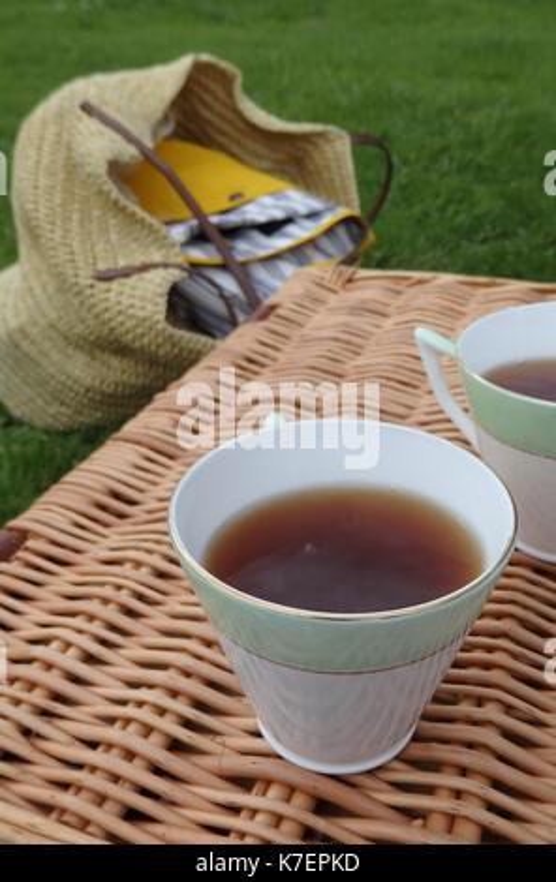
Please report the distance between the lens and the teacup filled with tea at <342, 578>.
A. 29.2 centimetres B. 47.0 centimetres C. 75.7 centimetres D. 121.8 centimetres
B
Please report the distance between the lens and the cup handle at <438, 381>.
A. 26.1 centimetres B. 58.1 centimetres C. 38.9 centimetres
B
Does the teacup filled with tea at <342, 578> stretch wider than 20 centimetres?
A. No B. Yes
A
